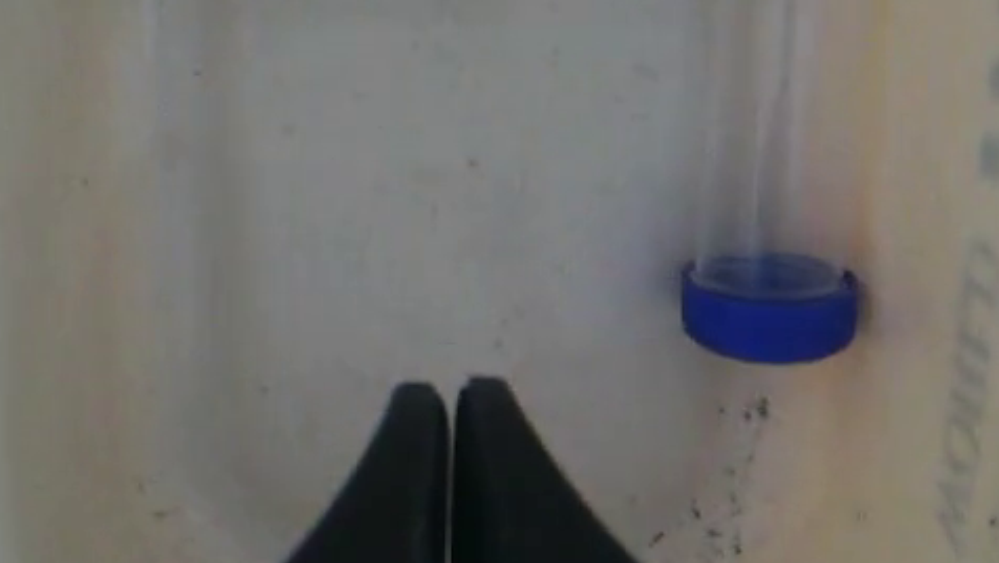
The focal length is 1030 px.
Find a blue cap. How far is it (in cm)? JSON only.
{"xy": [758, 309], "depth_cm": 20.2}
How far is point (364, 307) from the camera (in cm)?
23.2
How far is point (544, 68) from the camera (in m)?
0.220
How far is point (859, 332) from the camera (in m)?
0.214
